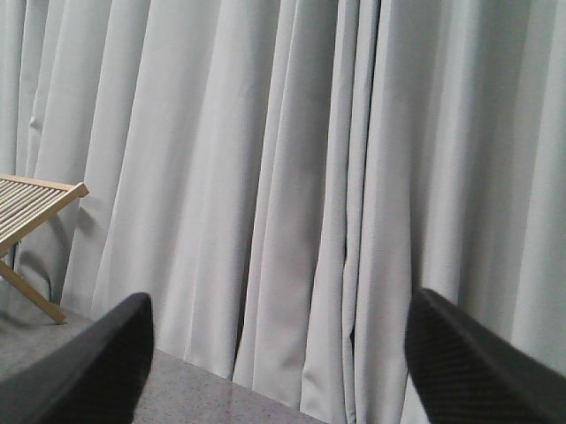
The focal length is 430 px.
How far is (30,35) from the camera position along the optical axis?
1.058 m

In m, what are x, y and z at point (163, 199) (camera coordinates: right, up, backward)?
(-0.230, 0.006, -0.809)

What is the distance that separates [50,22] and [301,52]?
0.713m

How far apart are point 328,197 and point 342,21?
0.804 feet

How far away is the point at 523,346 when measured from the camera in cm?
46.1

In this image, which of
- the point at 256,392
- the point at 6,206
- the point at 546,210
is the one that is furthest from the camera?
the point at 6,206

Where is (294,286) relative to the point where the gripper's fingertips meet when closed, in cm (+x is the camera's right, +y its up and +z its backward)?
(1.1, -9.3, -52.3)

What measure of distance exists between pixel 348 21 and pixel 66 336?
0.701 meters

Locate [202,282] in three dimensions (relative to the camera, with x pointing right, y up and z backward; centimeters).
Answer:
(-13.9, -13.3, -72.4)

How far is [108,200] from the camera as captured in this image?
88.3 centimetres

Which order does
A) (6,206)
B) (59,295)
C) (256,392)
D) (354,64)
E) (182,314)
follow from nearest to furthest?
(354,64)
(256,392)
(182,314)
(6,206)
(59,295)

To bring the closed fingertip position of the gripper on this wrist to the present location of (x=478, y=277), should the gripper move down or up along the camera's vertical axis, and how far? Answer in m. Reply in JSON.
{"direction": "down", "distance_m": 0.058}

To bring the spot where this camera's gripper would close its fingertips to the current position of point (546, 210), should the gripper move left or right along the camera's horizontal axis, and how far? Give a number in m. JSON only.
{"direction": "right", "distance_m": 0.272}

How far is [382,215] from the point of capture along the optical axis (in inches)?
21.85

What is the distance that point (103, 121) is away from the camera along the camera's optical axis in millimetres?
894

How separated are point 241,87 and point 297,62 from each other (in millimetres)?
114

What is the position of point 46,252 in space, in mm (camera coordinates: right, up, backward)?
(-540, -112, -983)

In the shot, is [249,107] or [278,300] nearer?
[278,300]

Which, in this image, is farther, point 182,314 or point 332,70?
point 182,314

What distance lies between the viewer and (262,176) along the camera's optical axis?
0.664m

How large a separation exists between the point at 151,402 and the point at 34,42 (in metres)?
0.921

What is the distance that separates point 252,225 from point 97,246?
1.225 ft

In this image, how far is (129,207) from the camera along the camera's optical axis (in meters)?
0.829

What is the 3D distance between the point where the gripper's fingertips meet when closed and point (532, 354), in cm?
44.4

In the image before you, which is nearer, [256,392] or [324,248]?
[324,248]

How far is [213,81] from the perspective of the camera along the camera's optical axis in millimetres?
778

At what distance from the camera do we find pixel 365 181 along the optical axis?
572 mm
